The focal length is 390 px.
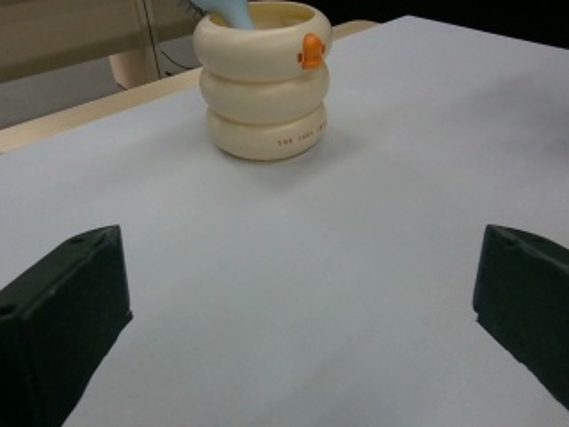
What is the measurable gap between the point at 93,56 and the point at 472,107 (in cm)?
154.5

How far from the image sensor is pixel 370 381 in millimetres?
180

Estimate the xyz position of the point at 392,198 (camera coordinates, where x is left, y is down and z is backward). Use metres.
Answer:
(-0.078, -0.011, -0.283)

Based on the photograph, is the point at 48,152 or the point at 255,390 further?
the point at 48,152

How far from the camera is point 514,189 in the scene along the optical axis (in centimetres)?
29.1

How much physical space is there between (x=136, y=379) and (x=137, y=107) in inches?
11.77

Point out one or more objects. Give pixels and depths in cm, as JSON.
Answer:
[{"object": "cup", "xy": [267, 80], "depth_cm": 26.7}]

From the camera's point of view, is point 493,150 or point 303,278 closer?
point 303,278

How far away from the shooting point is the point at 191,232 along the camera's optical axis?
0.256 meters

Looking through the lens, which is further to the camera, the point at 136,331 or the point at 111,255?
the point at 136,331

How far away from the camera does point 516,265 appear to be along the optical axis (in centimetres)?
8.2

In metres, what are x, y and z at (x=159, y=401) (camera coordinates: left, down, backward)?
(0.057, 0.085, -0.171)

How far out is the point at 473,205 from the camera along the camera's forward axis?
0.277m

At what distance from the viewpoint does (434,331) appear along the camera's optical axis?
200mm

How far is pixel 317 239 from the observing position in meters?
0.251

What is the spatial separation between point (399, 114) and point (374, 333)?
249 millimetres

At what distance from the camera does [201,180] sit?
0.983 feet

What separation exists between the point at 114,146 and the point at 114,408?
0.237m
